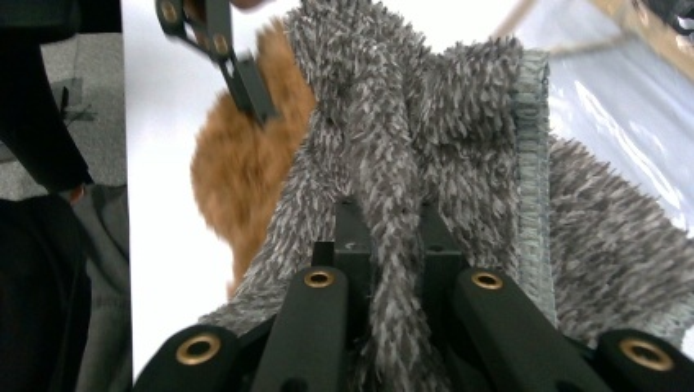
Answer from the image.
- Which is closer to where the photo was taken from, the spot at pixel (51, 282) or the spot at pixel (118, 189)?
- The spot at pixel (51, 282)
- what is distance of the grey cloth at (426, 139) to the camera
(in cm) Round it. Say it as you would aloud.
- Eleven centimetres
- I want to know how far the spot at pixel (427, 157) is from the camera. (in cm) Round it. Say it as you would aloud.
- Twelve centimetres
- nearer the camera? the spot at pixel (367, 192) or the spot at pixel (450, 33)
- The spot at pixel (367, 192)
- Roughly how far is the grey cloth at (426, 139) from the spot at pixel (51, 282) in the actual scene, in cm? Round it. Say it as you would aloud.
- Thirty-four centimetres
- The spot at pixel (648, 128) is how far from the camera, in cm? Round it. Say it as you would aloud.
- Thirty centimetres
